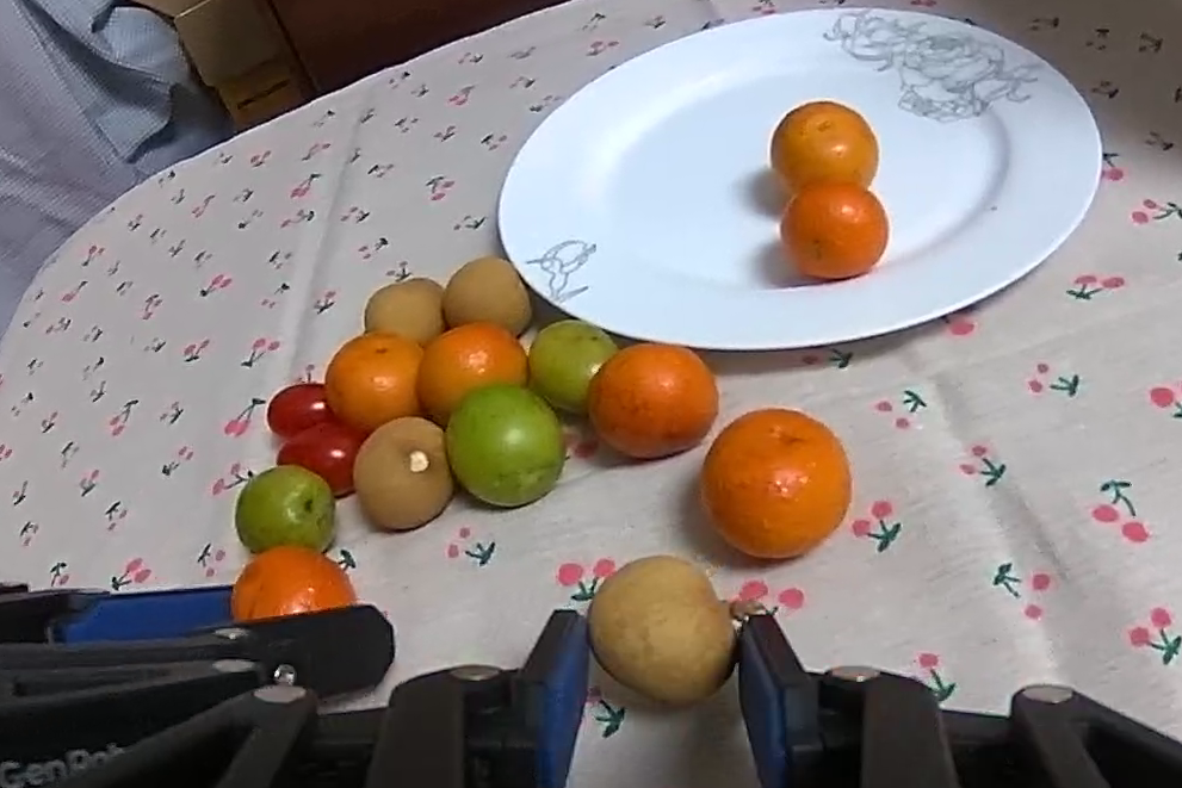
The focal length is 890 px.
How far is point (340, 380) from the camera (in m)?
0.247
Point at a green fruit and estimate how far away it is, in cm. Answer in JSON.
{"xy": [501, 438], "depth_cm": 21.6}
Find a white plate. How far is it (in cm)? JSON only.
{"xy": [641, 206], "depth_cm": 29.6}
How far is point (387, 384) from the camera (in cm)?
24.3
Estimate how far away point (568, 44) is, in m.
0.413
